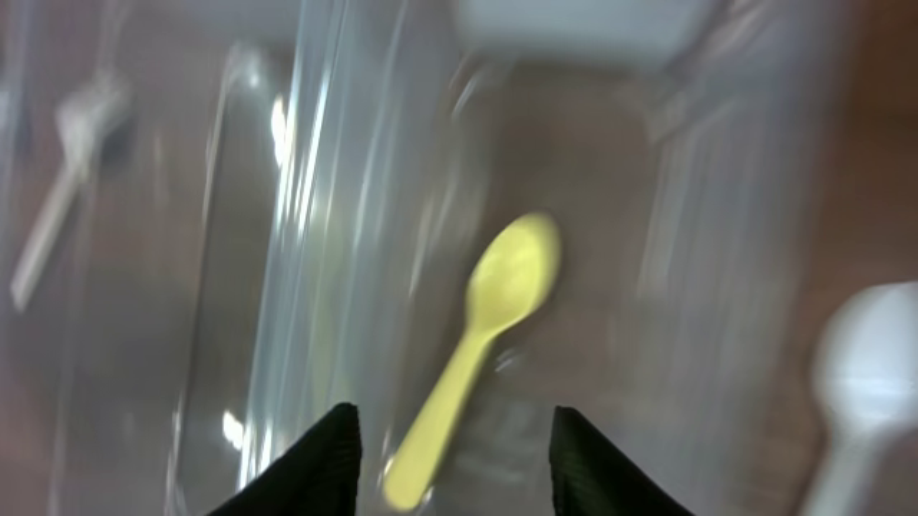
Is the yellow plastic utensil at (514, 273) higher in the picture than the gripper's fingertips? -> yes
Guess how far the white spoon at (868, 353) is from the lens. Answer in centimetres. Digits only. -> 18.7
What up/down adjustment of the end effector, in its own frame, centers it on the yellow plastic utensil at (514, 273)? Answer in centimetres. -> down 2.1
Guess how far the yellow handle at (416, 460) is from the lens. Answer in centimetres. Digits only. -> 23.6
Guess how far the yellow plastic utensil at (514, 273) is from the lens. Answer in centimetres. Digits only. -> 20.6
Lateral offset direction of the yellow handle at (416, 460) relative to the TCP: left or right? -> left
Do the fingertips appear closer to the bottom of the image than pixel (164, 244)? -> yes
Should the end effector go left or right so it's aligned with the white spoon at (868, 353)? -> right
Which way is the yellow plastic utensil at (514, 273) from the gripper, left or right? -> right
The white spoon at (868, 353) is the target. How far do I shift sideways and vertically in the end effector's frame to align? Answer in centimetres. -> right 16.7 / down 4.2
